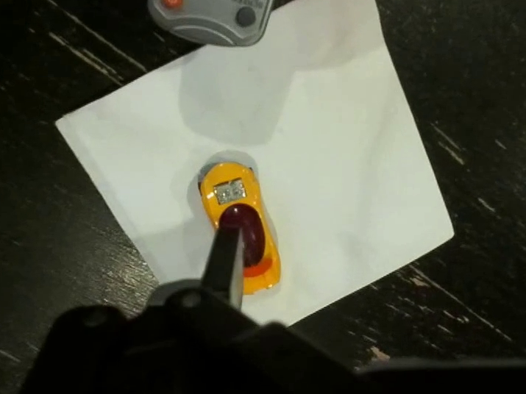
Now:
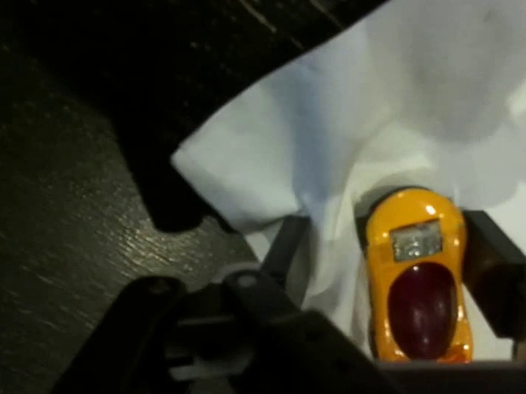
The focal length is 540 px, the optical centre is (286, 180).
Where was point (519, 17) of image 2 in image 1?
[268, 71]
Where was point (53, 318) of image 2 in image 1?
[20, 262]
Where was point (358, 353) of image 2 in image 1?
on the gripper
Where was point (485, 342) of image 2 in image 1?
[295, 266]
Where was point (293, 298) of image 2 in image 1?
on the gripper
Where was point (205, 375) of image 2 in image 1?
on the gripper
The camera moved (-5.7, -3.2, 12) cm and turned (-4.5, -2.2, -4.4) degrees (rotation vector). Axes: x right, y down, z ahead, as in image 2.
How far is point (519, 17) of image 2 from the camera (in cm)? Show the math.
In image 1: (268, 71)
Lens distortion: small
Without the rotation = (268, 71) rotated by (4.5, 2.2, 4.4) degrees = (299, 26)
Parallax in x = 299 - 519 = -220 px
Pixels from centre = 299 - 286 = 13 px
Depth = (focal length × move right - pixels from centre × move ahead) / parallax = (540 × (-5.7) - 13 × 12) / (-220) = (-3078 - 156) / (-220) = -3234 / (-220) = 14.7 cm
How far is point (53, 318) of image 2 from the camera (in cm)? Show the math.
In image 1: (20, 262)
Lens distortion: small
Without the rotation = (20, 262) rotated by (4.5, 2.2, 4.4) degrees = (43, 199)
Parallax in y = 199 - 318 = -119 px
Pixels from centre = 199 - 180 = 19 px
Depth = (focal length × move down - pixels from centre × move ahead) / parallax = (540 × (-3.2) - 19 × 12) / (-119) = (-1728 - 228) / (-119) = -1956 / (-119) = 16.4 cm
